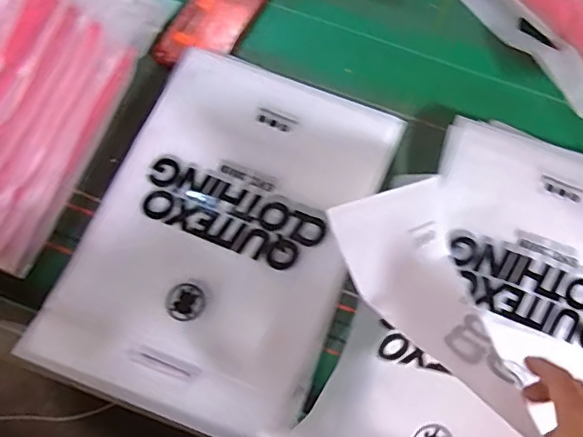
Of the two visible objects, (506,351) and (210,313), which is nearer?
(506,351)

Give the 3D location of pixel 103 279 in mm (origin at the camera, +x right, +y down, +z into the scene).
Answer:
(-182, 61, 593)

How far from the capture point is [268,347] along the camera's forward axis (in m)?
0.57

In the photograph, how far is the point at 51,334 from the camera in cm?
58.1

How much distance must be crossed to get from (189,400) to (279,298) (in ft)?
0.42

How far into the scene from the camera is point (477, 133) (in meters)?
0.59

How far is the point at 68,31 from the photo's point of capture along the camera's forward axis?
0.60m

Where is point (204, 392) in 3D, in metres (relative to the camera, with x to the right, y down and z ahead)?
(-0.080, 0.167, 0.561)

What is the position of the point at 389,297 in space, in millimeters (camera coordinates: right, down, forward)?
(79, 63, 445)

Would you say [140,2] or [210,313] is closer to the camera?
[210,313]

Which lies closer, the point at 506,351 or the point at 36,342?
the point at 506,351

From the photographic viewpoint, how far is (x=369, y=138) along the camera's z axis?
0.61 m

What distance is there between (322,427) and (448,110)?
365 millimetres

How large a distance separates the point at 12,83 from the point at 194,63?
0.18 metres

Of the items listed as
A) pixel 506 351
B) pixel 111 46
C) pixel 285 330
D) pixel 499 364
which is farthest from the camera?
pixel 111 46

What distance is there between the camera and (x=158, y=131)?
63.4 centimetres

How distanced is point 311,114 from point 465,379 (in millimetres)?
340

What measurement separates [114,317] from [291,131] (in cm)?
26.3

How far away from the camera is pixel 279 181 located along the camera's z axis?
0.62 metres

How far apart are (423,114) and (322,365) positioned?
0.979ft

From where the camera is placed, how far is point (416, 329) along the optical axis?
17.06 inches

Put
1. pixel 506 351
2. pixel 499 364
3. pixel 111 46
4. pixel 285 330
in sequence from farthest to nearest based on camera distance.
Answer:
pixel 111 46, pixel 285 330, pixel 506 351, pixel 499 364

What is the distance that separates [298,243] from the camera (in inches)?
23.30
